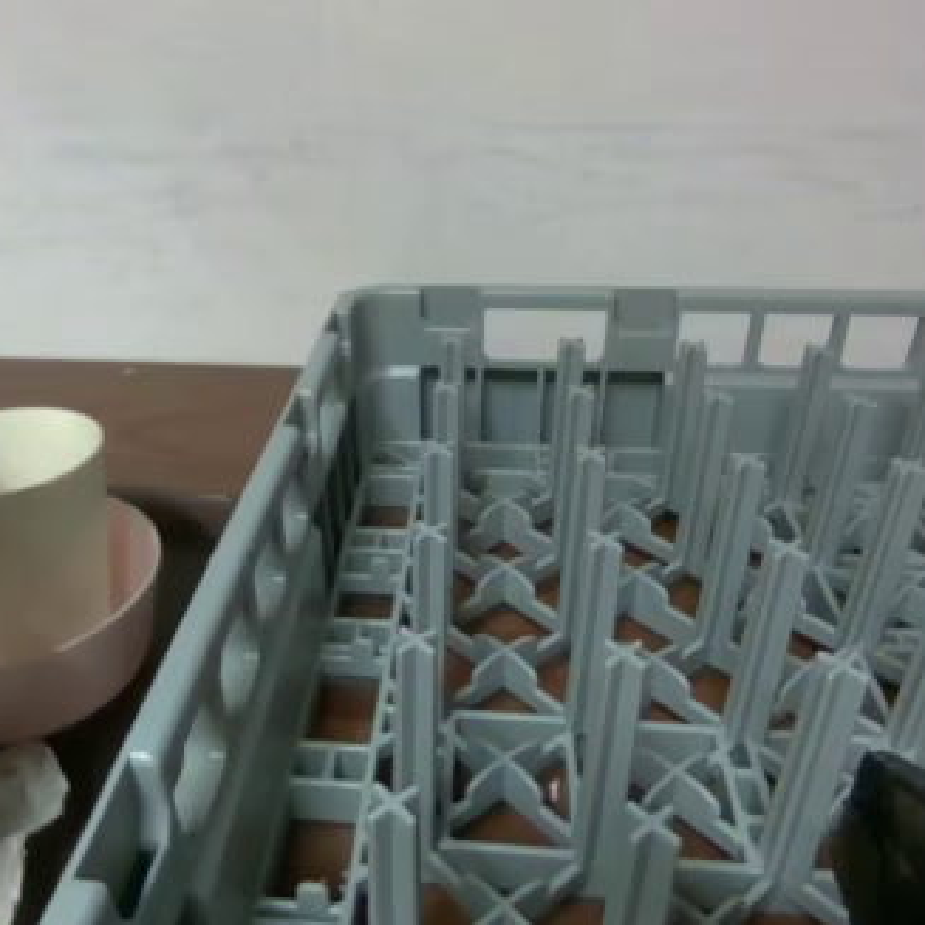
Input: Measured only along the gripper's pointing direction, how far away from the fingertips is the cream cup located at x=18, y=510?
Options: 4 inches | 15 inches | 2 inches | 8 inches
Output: 8 inches
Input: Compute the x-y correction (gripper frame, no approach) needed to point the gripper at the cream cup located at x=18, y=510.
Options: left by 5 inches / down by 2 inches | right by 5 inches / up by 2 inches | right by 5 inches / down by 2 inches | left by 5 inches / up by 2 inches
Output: left by 5 inches / down by 2 inches
